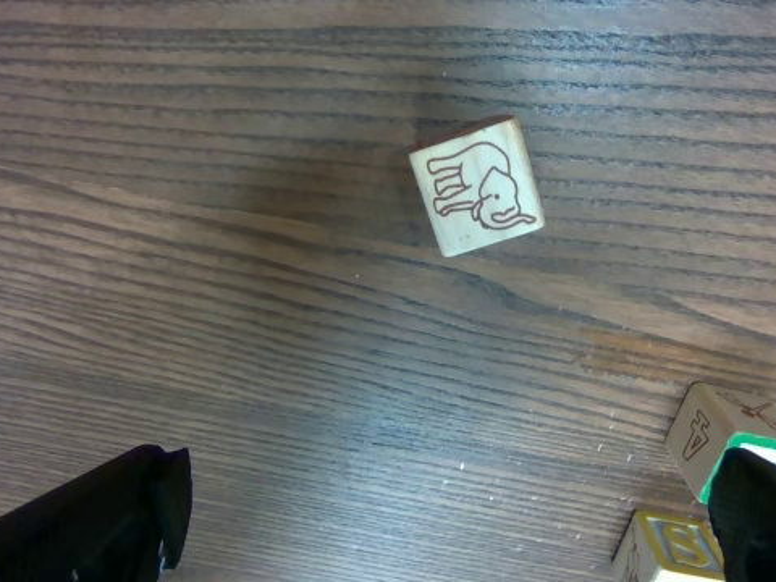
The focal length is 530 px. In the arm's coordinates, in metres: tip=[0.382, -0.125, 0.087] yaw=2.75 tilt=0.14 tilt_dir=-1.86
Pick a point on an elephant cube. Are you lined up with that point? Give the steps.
Elephant cube: at (476, 188)
Spot straight below the gripper: (432, 304)
Gap right in the image ≈ 0.012 m
Gap up in the image ≈ 0.044 m
Image right, in the arm's axes = (cos(yaw), sin(yaw)) = (cos(2.75), sin(2.75)) = (-0.924, 0.382)
Image up, in the arm's axes = (-sin(yaw), cos(yaw)) = (-0.382, -0.924)
Move = gap right · image right + gap up · image up = 0.012 · (-0.924, 0.382) + 0.044 · (-0.382, -0.924) = (-0.028, -0.036) m
New position = tip + move = (0.382, -0.125) + (-0.028, -0.036) = (0.354, -0.161) m
Length of the move = √((-0.028)² + (-0.036)²) = 0.046 m
Lined up (within 0.02 m)? 0.046 ≥ 0.02, so no
